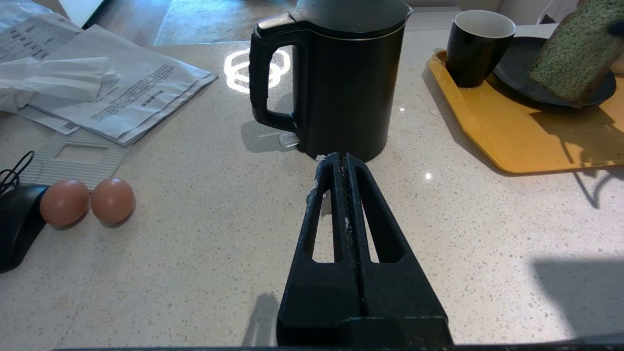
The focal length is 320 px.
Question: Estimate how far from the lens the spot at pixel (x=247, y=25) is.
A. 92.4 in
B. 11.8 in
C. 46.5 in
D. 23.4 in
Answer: A

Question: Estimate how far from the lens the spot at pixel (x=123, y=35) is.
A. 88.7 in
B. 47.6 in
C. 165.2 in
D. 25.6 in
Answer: A

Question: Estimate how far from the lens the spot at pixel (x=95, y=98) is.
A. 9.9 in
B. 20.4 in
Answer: B

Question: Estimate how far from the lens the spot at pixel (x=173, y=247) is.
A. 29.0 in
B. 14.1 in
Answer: B

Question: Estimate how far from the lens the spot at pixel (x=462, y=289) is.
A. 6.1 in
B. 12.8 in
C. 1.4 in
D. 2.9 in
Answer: B

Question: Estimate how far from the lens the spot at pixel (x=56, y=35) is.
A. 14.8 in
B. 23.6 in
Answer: B

